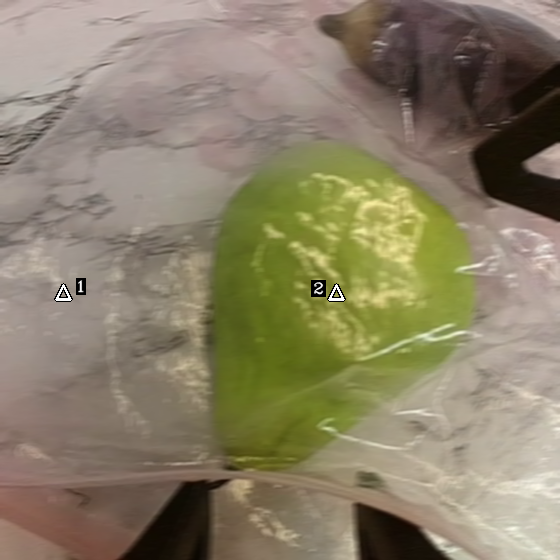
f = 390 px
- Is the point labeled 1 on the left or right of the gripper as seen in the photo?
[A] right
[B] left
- [B]
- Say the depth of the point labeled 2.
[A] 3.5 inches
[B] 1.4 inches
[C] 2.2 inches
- [A]
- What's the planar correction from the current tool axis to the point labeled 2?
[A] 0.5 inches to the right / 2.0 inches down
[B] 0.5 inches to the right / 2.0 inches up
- [B]
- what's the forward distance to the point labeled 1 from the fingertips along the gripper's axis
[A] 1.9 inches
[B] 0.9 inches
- [A]
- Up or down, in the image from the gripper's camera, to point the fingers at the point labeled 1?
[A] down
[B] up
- [B]
